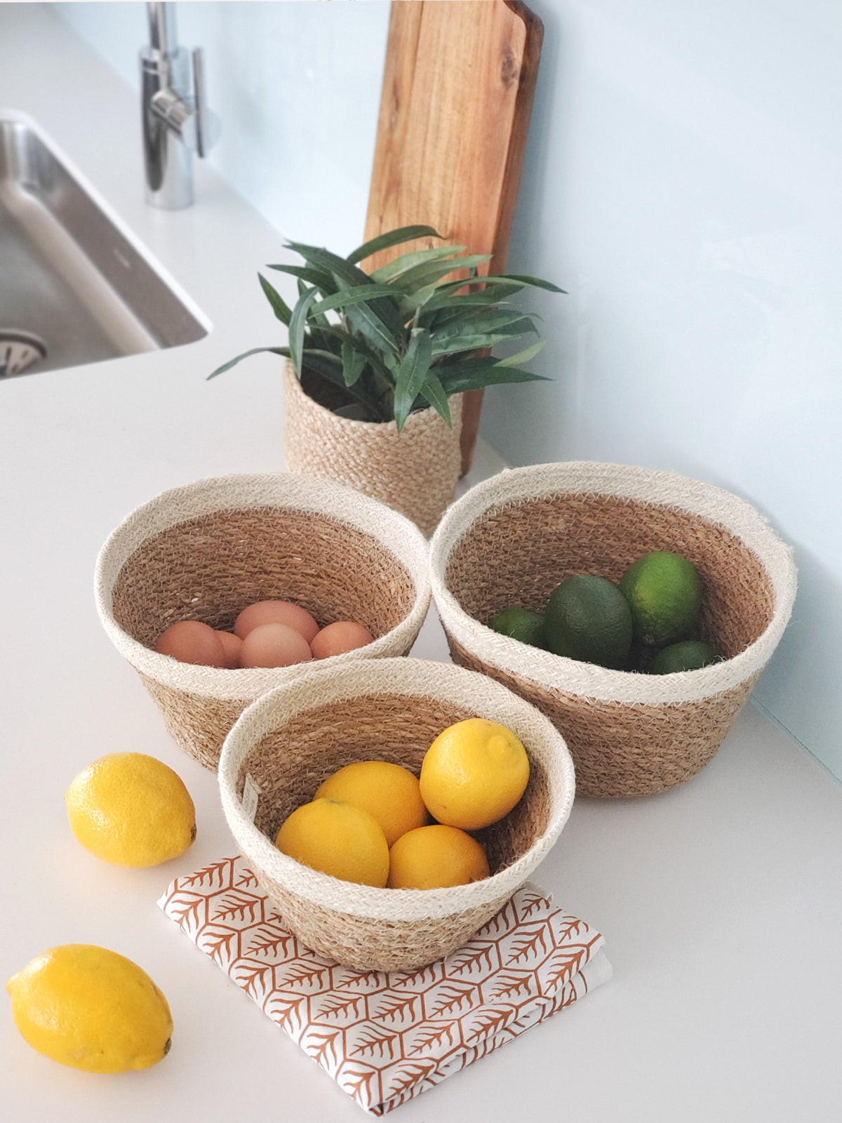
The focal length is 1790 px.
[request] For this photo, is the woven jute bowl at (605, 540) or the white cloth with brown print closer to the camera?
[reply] white cloth with brown print
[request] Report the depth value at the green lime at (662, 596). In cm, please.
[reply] 107.7
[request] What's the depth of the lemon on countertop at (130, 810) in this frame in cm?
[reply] 96.9
